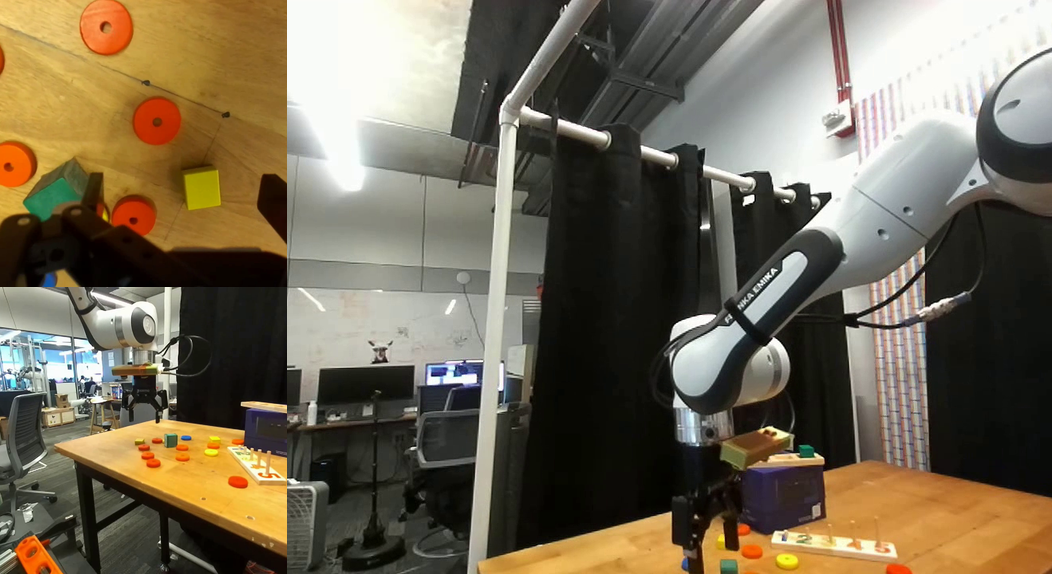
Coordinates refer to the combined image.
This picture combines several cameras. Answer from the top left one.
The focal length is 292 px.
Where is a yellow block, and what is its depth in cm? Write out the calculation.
Location: (202, 188)
Opposite edges: (199, 167), (205, 208)
Span in pixels = sqrt((205 - 199)^2 + (208 - 167)^2) = 41 px
Actual span: about 3.4 cm
Distance = focal length * actual span / span in pixels = 292 * 3.4 / 41 = 24.2 cm
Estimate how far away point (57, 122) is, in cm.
23.4
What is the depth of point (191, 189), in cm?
22.9
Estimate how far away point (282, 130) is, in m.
0.231
